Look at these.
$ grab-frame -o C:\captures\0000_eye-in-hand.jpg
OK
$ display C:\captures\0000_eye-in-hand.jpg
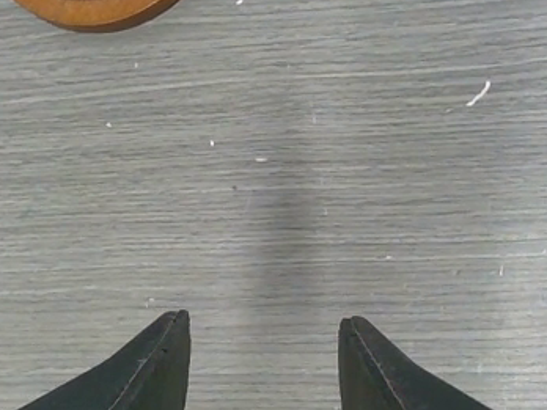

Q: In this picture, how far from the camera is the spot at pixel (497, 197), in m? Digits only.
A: 0.239
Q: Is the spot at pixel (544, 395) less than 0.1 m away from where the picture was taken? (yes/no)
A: No.
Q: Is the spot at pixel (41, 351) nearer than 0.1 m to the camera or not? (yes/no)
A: No.
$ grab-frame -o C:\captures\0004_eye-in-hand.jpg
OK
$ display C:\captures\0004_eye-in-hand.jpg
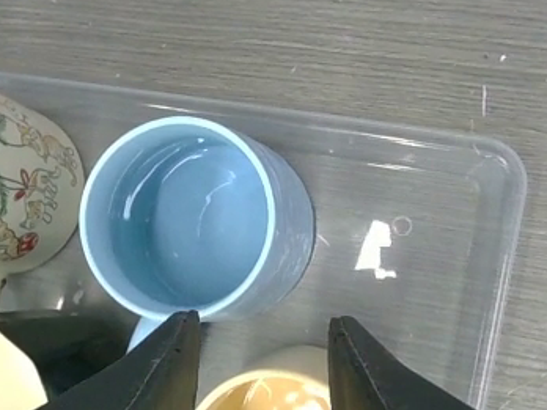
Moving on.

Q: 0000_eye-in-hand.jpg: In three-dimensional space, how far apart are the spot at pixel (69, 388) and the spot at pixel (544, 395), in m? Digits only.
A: 0.202
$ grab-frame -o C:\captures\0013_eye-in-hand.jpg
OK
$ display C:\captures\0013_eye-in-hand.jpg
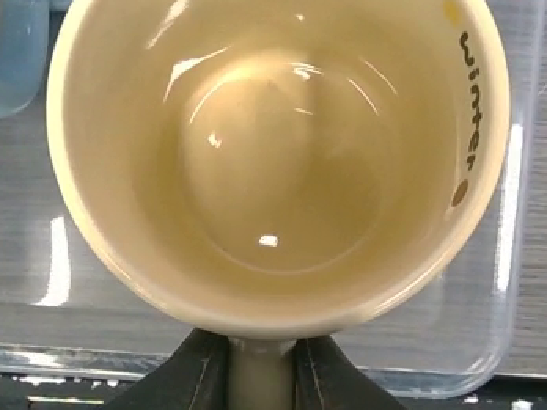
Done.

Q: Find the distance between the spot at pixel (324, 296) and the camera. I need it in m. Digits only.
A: 0.112
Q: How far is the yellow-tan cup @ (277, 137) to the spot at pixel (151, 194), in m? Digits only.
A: 0.031
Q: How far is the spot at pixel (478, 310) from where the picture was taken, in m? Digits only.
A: 0.218
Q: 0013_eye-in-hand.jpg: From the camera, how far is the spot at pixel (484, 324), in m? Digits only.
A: 0.219
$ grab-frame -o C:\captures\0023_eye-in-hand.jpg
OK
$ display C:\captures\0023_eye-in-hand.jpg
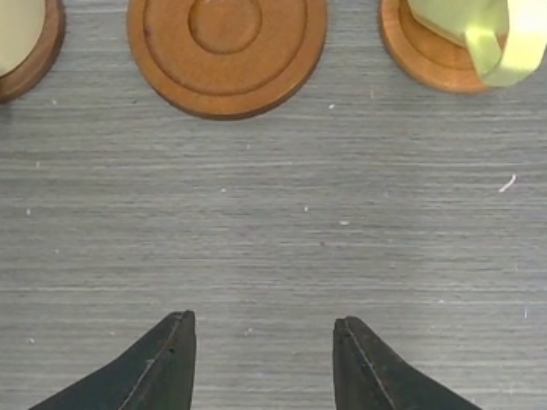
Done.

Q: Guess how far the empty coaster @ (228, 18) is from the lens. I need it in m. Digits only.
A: 0.346
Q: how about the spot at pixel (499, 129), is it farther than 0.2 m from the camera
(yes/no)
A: Yes.
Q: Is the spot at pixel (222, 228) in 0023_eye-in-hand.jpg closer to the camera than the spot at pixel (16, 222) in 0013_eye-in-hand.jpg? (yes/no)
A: No.
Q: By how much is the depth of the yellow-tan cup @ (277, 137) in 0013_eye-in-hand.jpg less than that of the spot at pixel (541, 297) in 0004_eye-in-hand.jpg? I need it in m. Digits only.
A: 0.179
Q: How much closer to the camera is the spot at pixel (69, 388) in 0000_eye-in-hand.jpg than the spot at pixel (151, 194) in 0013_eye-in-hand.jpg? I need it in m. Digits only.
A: 0.036
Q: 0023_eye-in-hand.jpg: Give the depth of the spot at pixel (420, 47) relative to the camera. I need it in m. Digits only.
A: 0.335
